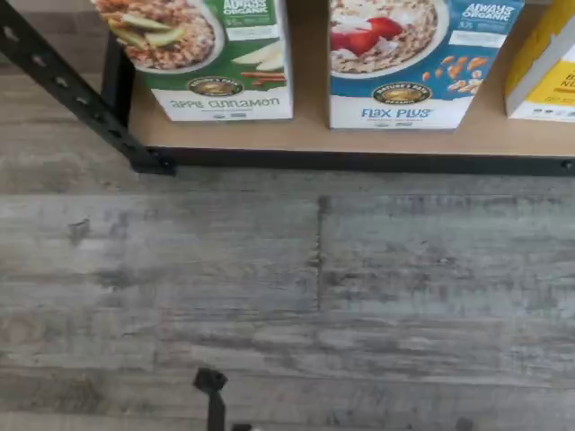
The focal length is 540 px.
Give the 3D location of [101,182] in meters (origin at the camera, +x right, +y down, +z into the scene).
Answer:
(-0.227, -0.050, 0.639)

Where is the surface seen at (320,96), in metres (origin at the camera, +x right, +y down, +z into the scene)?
(0.026, -0.132, 0.555)

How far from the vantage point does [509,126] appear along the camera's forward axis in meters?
0.538

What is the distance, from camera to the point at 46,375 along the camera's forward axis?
0.605m

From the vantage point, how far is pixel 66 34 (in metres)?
0.677

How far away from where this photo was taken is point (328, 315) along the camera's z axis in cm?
59.0

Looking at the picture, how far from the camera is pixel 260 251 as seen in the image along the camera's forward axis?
23.98 inches

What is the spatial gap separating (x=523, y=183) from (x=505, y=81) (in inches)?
4.72

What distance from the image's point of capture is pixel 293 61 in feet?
1.848

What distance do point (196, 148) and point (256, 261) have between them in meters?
0.142

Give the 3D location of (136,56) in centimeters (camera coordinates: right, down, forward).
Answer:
(-12.6, -13.4, 43.0)

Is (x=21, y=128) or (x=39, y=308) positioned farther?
(x=21, y=128)

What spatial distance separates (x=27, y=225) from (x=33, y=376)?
172 millimetres

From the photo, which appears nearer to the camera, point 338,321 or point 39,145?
point 338,321

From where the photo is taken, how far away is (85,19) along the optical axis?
2.227ft

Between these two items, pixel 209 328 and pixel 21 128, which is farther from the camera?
pixel 21 128

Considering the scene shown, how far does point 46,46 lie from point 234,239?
29.4 centimetres

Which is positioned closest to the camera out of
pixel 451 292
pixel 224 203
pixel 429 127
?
pixel 429 127

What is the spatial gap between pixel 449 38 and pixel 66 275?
47.9 centimetres

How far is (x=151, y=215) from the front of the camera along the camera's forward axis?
24.70 inches

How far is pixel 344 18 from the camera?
0.369m

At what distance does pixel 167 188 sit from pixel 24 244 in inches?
6.99

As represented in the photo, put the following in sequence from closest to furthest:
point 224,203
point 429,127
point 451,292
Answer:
point 429,127, point 451,292, point 224,203
